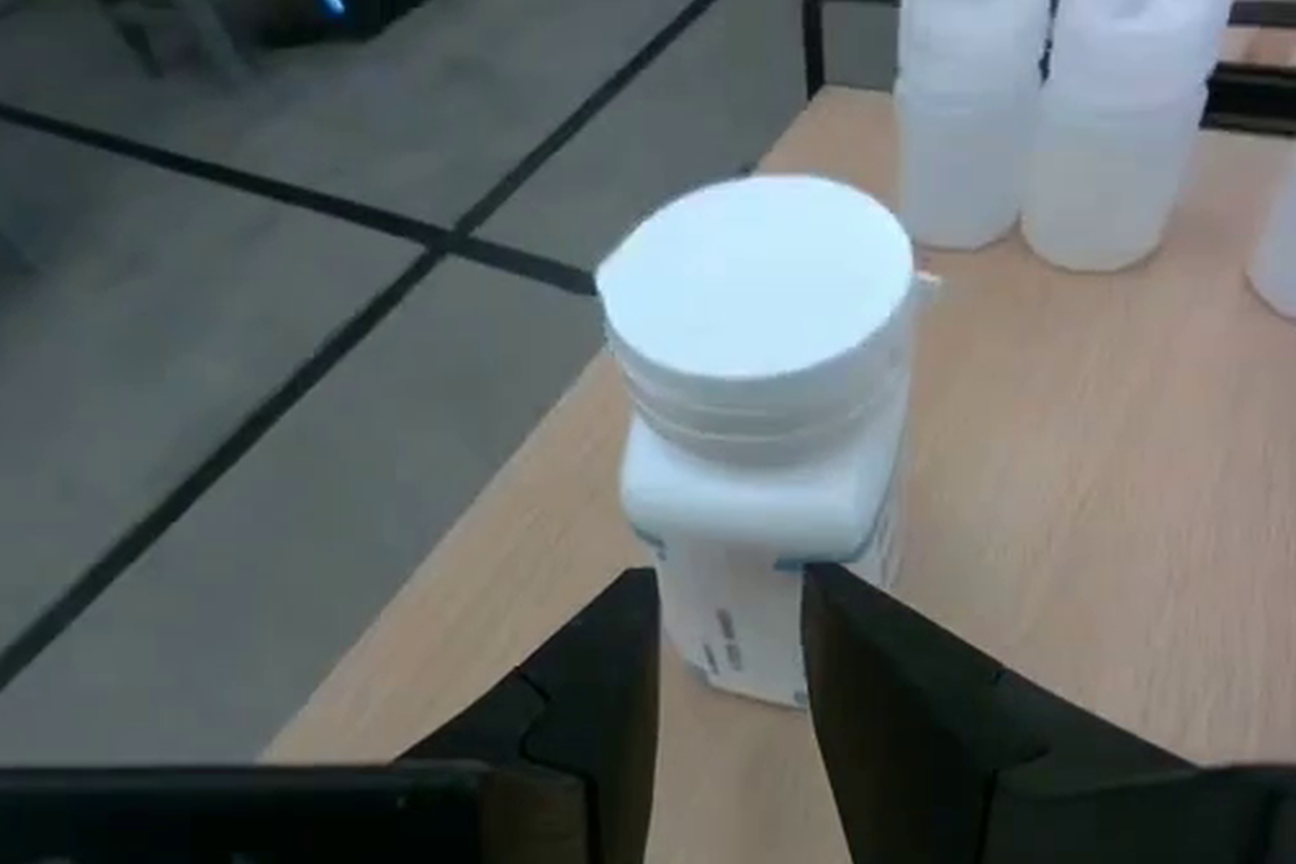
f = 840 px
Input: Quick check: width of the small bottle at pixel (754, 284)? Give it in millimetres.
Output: About 39mm.
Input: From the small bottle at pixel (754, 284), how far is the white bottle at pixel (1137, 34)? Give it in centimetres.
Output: About 13.1cm.
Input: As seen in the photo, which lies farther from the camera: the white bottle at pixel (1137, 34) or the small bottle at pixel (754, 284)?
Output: The white bottle.
